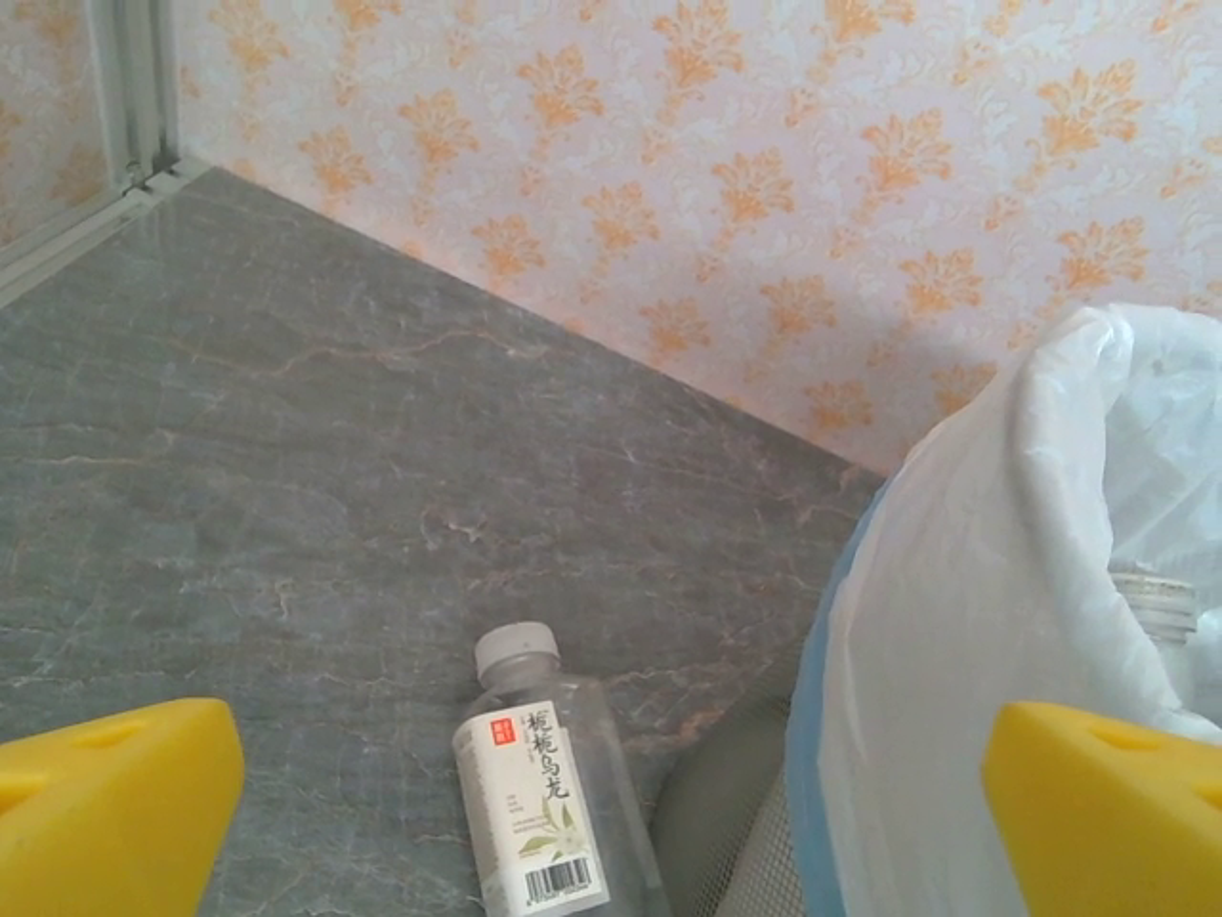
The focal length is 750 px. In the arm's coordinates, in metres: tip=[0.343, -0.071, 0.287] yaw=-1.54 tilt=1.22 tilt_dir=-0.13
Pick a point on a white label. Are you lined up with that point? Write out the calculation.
White label: at (527, 816)
Going straight down, the gripper lands: below the image
Gap right in the image ≈ 0.057 m
Gap up in the image ≈ 0.061 m
Image right, in the arm's axes = (cos(yaw), sin(yaw)) = (cos(-1.54), sin(-1.54)) = (0.031, -1.000)
Image up, in the arm's axes = (-sin(yaw), cos(yaw)) = (1.000, 0.031)
Move = gap right * image right + gap up * image up = 0.057 * (0.031, -1.000) + 0.061 * (1.000, 0.031) = (0.063, -0.055) m
New position = tip + move = (0.343, -0.071) + (0.063, -0.055) = (0.406, -0.126) m
Distance to move = sqrt(0.063^2 + (-0.055)^2) = 0.084 m
Lined up (within 0.02 m)? 0.084 >= 0.02, so no
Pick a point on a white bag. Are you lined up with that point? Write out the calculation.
White bag: at (978, 602)
Going straight down, the gripper lands: below the image
Gap right in the image ≈ 0.102 m
Gap up in the image ≈ 0.056 m
Image right, in the arm's axes = (cos(yaw), sin(yaw)) = (cos(-1.54), sin(-1.54)) = (0.031, -1.000)
Image up, in the arm's axes = (-sin(yaw), cos(yaw)) = (1.000, 0.031)
Move = gap right * image right + gap up * image up = 0.102 * (0.031, -1.000) + 0.056 * (1.000, 0.031) = (0.059, -0.100) m
New position = tip + move = (0.343, -0.071) + (0.059, -0.100) = (0.402, -0.171) m
Distance to move = sqrt(0.059^2 + (-0.100)^2) = 0.116 m
Lined up (within 0.02 m)? 0.116 >= 0.02, so no
